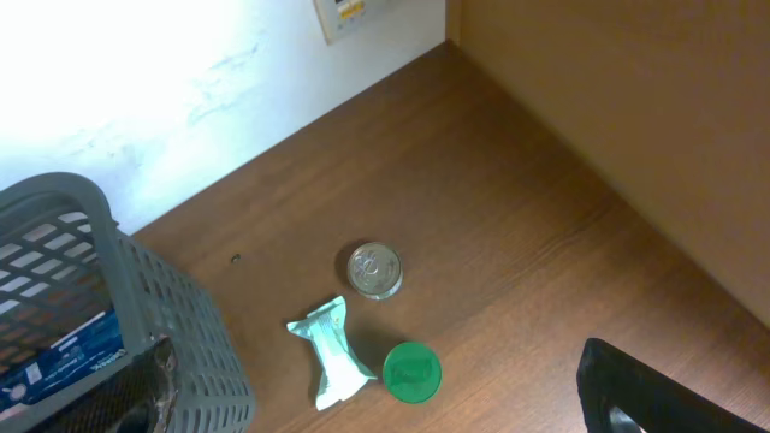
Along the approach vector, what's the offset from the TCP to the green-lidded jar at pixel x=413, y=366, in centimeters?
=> 25.5 cm in the pointing direction.
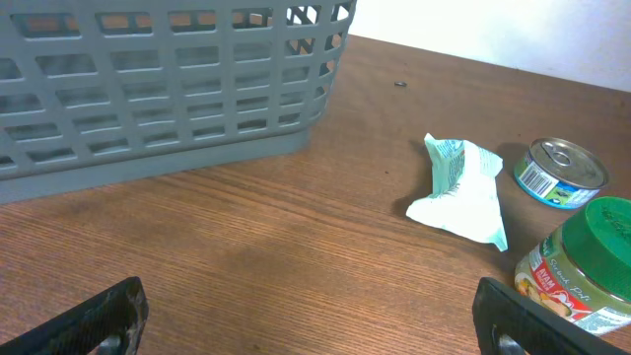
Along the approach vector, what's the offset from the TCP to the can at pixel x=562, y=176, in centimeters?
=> 21.2 cm in the pointing direction.
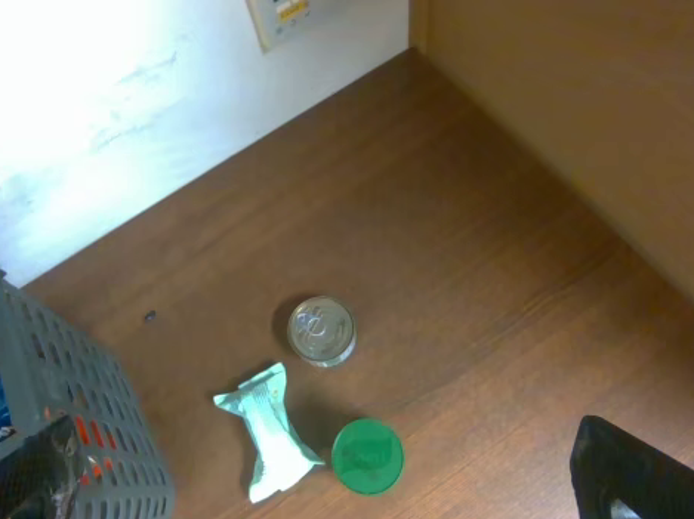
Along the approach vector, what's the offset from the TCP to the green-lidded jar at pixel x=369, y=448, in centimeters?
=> 25.5 cm in the pointing direction.
